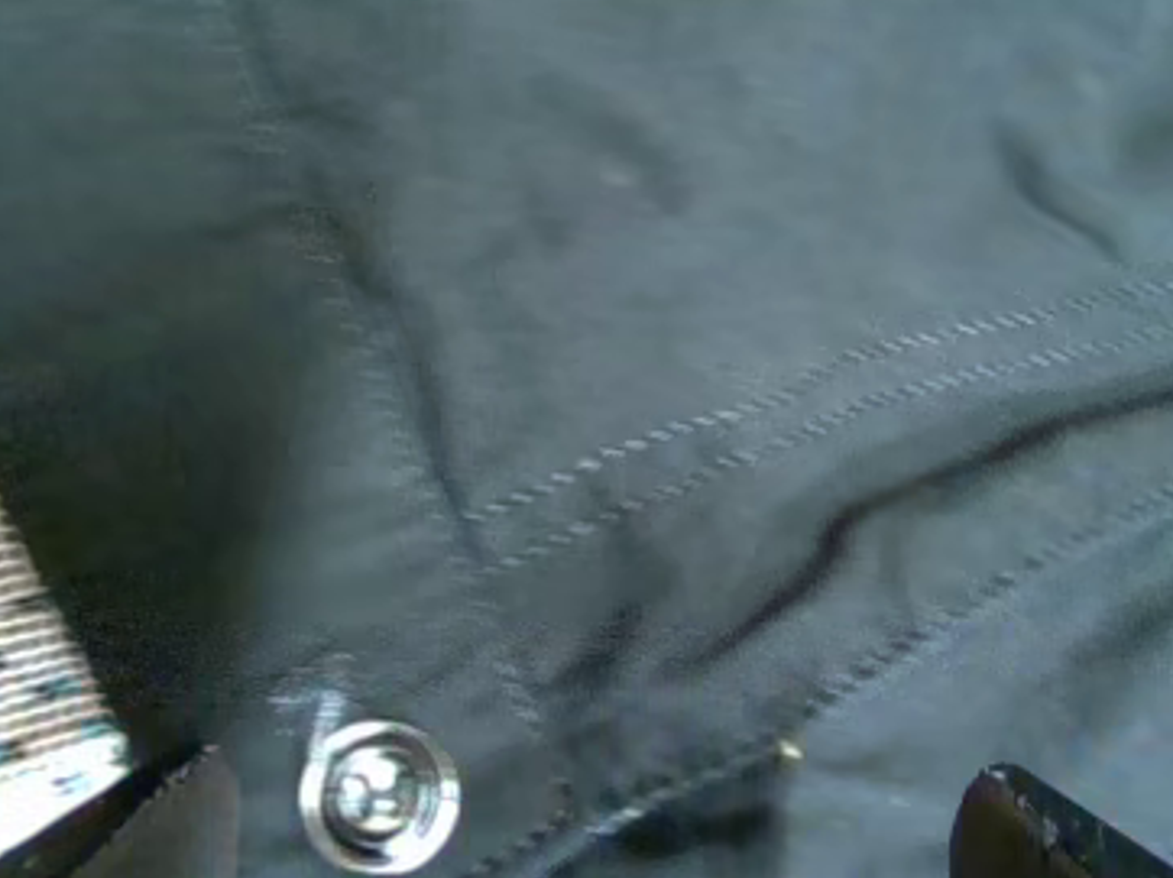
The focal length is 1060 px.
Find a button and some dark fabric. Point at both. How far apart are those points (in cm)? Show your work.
Button: pixel (380, 788), depth ≈ 12.8 cm
Dark fabric: pixel (724, 299), depth ≈ 14.1 cm
Gap across the image ≈ 7.5 cm
Depth gap = 14.1 - 12.8 = 1.3 cm
Distance = √(gap across the image² + depth gap²) = √(7.5² + 1.3²) = 7.6 cm
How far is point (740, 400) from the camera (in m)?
0.143
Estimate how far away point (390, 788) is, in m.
0.129
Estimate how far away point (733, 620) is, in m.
0.145
